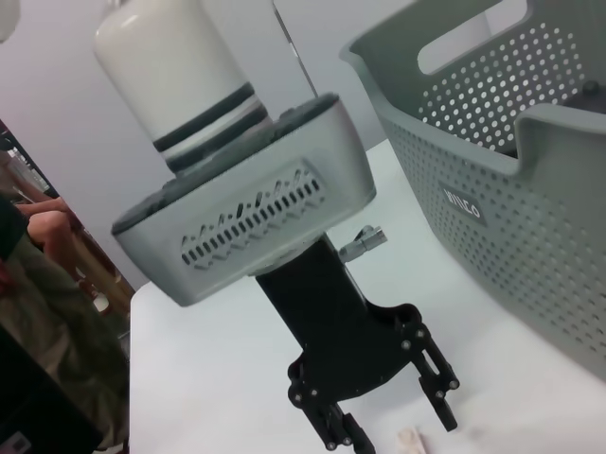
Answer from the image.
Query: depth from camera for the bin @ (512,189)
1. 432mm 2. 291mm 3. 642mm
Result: 2
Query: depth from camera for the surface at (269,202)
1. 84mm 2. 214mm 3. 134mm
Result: 2
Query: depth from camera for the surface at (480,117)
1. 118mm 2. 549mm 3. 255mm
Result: 2
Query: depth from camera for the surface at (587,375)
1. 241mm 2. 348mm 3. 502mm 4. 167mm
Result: 2
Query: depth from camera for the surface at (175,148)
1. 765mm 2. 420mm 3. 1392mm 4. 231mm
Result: 4
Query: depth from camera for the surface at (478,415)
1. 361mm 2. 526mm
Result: 1
